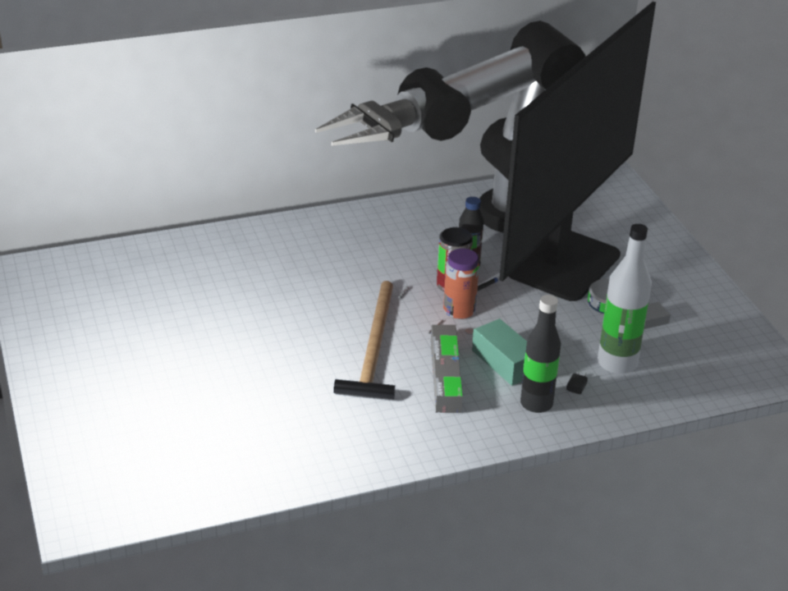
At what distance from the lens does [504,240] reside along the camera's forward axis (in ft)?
8.484

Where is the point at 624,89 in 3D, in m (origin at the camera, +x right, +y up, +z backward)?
(0.463, 0.414, -2.839)

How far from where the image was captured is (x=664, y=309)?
276.0cm

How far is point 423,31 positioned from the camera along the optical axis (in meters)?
2.961

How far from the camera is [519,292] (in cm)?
282.8

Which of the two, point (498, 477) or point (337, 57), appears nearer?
point (337, 57)

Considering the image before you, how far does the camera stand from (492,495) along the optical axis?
3330 mm

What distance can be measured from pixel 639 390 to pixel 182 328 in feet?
2.854

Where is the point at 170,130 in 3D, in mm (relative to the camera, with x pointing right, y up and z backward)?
(-460, 338, -2900)

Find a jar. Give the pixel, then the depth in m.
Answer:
[461, 283], 2.693 m

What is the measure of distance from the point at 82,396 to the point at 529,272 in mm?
929

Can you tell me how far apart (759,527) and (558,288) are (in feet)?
2.885

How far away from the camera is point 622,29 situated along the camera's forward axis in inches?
106.89

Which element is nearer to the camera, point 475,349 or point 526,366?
point 526,366

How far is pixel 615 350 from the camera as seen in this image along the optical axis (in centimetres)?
260.5

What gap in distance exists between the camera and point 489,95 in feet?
9.282

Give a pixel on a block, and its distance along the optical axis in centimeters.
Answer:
(501, 350), 259.2 centimeters

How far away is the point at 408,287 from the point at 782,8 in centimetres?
332.1

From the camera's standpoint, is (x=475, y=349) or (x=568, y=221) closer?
(x=475, y=349)
